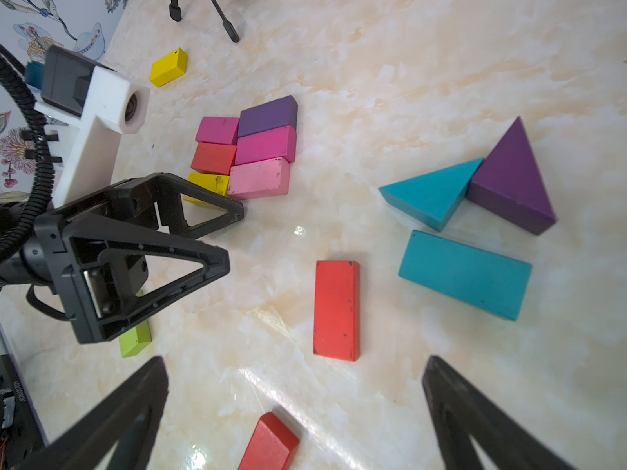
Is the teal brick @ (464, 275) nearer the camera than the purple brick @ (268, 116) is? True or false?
True

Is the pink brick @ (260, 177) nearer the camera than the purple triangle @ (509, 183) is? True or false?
False

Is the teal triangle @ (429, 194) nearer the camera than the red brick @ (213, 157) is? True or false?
True

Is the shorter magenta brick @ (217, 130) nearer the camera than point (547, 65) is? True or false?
False

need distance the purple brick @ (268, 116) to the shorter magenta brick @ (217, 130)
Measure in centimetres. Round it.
7 cm

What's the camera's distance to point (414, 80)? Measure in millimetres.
211 mm

